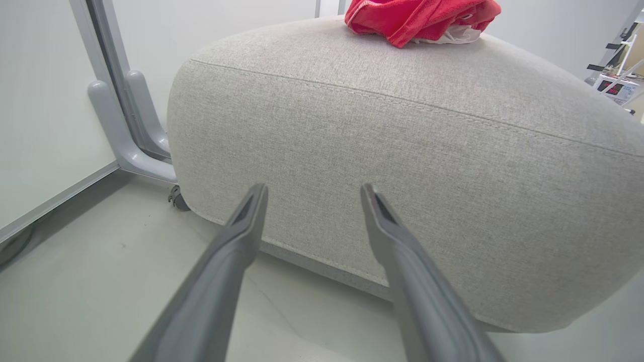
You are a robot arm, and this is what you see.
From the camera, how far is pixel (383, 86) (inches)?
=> 8.7 inches
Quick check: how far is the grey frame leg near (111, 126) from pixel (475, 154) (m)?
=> 0.617 meters
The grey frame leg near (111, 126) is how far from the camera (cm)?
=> 47.3 centimeters
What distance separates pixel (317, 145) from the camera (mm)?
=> 236 millimeters
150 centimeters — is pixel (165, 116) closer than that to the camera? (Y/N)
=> Y
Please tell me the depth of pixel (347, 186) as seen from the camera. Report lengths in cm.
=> 24.3 centimeters
